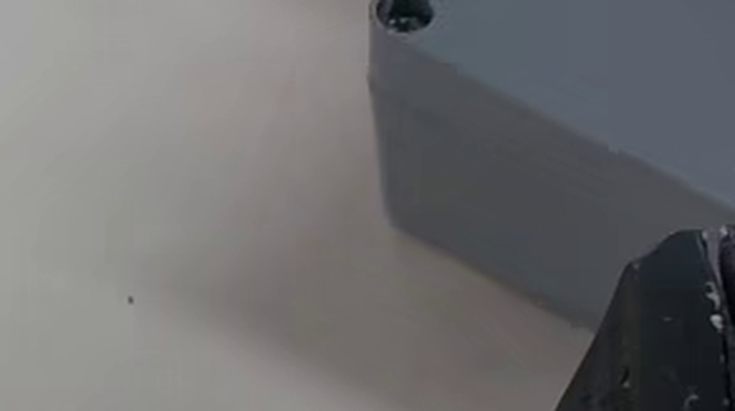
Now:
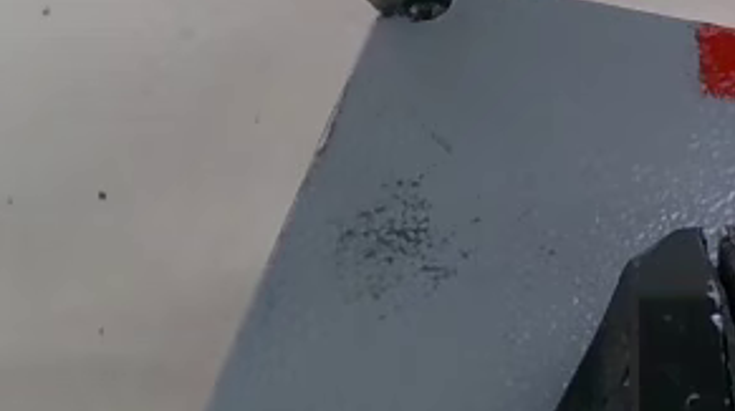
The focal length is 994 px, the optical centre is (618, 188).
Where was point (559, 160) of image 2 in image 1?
out of view
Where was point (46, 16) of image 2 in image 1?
out of view
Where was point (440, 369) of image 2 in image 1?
out of view
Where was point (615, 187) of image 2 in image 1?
out of view
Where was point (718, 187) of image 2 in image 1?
out of view
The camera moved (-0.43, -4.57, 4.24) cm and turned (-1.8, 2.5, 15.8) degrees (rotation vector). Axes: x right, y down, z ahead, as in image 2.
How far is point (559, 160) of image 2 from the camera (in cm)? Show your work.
In image 1: out of view, so can't triangulate
Depth ≈ 11.0 cm
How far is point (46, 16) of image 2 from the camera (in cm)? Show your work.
In image 1: out of view, so can't triangulate
Depth ≈ 17.1 cm
